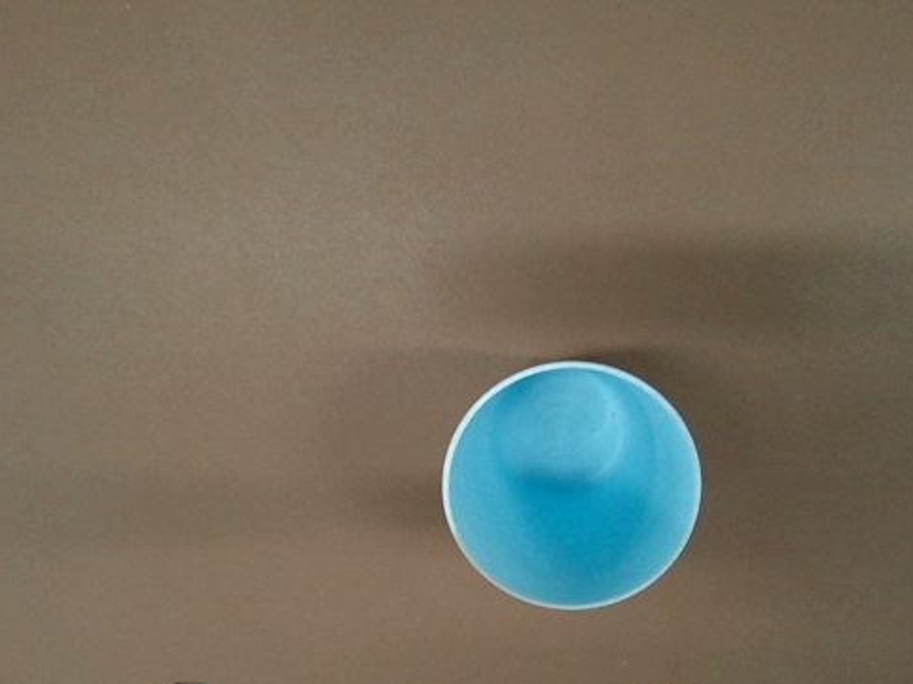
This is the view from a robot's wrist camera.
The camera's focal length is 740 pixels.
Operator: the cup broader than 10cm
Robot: no
